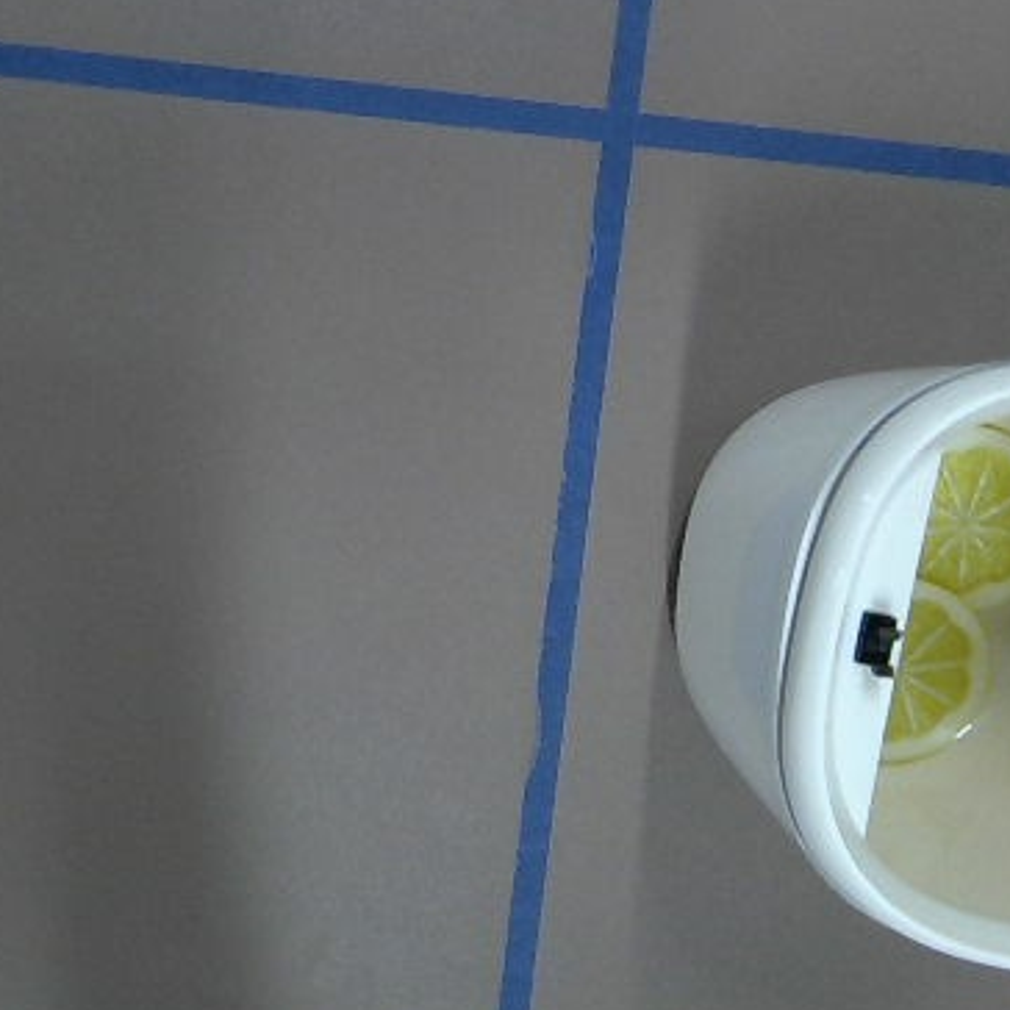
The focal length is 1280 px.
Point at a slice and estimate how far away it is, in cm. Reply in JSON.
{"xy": [939, 692], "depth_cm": 40.2}
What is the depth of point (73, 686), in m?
0.406
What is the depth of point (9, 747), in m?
0.407
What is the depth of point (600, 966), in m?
0.415
